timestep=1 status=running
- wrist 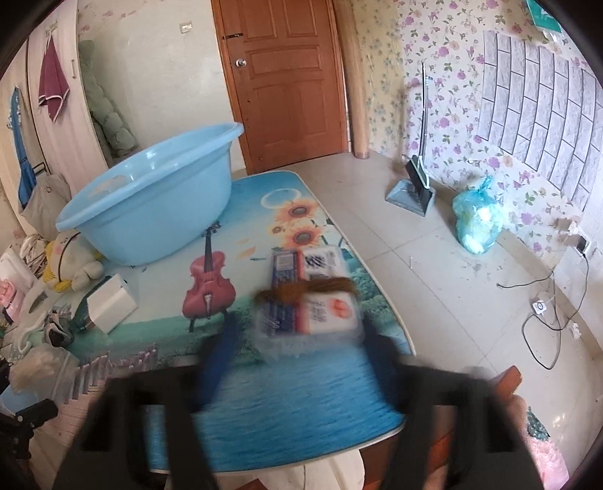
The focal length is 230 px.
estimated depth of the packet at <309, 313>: 11.0 cm
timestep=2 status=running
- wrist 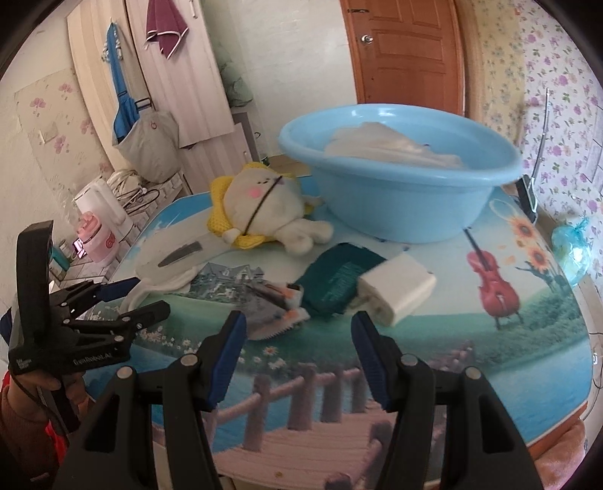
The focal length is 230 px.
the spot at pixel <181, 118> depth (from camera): 75.9 cm
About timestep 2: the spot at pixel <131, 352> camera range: 16.5 cm
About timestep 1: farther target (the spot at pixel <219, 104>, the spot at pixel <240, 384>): the spot at pixel <219, 104>
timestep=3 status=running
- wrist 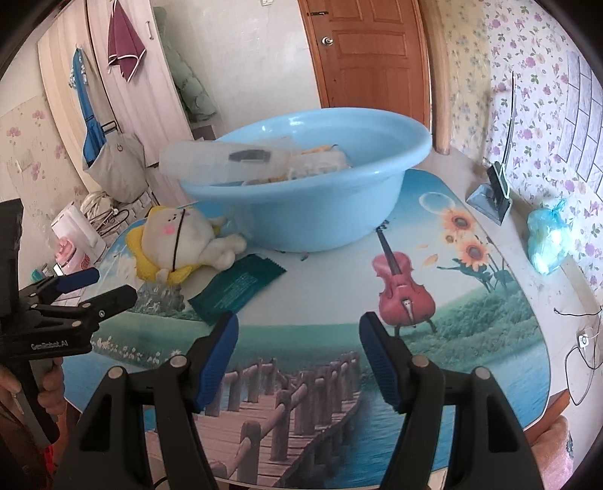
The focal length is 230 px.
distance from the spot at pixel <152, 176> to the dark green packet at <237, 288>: 102.1 cm
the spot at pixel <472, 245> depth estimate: 18.3 cm
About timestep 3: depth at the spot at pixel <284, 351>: 15.4 cm
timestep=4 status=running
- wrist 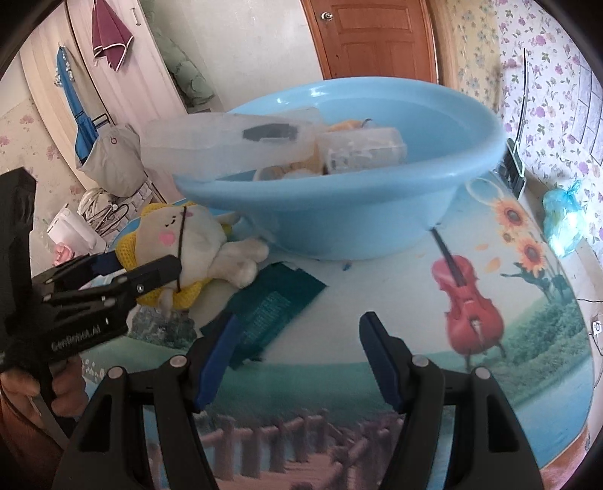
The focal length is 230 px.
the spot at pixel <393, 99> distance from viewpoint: 19.9 cm
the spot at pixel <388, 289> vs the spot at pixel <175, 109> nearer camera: the spot at pixel <388, 289>
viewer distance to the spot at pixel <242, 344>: 13.6 cm
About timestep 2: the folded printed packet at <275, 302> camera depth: 14.4 cm
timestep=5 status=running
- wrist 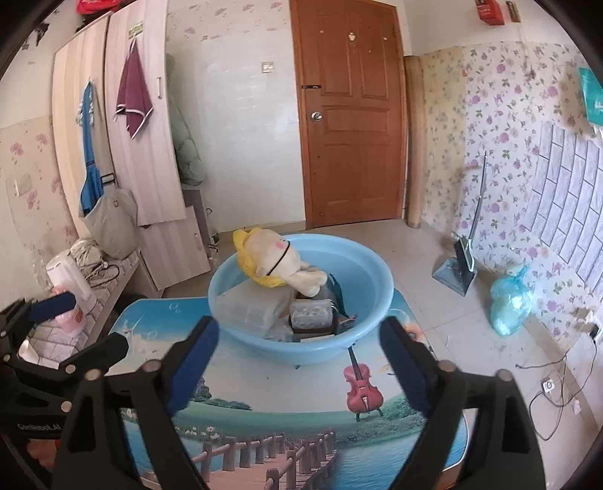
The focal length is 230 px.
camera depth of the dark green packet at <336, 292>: 34.8 cm
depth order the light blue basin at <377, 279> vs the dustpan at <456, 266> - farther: the dustpan
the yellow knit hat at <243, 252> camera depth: 27.8 cm
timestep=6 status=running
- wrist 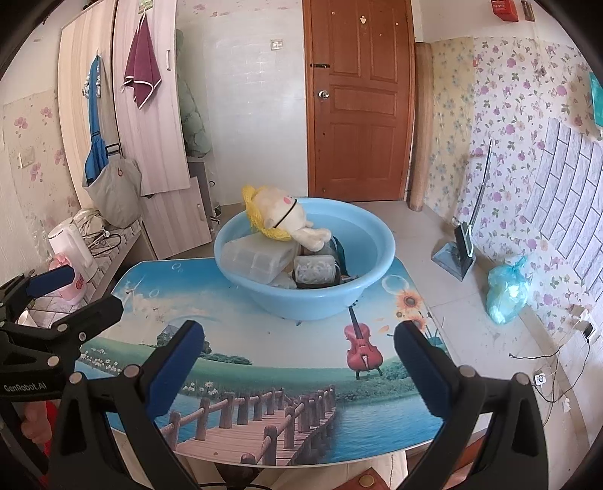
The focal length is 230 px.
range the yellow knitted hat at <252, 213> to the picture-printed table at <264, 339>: 16.4 cm
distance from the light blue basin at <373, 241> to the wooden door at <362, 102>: 156.3 cm
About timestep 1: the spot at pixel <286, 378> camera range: 11.5 cm
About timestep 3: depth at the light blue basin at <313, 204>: 15.0 cm
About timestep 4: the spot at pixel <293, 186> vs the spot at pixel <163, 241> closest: the spot at pixel <293, 186>
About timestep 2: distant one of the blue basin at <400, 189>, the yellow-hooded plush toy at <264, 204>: the yellow-hooded plush toy
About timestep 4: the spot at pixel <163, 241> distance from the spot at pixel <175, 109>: 80.1 cm
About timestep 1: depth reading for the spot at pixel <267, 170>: 173.2 cm
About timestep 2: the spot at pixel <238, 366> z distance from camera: 14.7 cm
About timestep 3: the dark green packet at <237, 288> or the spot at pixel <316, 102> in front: the dark green packet at <237, 288>
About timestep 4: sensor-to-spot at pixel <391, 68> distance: 111.1 cm
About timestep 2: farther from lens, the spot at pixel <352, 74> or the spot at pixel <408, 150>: the spot at pixel <352, 74>
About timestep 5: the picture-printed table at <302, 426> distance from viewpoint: 21.2 cm
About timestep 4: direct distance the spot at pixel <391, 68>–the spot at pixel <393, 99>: 152.9 cm
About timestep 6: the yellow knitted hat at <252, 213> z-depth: 27.7 cm
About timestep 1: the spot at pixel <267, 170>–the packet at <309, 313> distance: 177.9 cm
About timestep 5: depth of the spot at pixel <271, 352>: 21.6 cm
